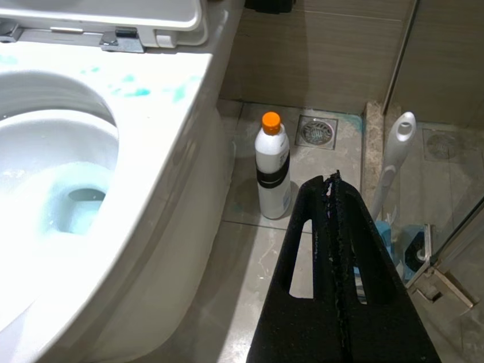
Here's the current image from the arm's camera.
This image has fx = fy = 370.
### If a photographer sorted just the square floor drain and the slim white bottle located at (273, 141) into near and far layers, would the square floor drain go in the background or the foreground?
the background

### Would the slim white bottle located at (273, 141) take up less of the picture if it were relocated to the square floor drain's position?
yes

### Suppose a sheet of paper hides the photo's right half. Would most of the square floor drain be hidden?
yes

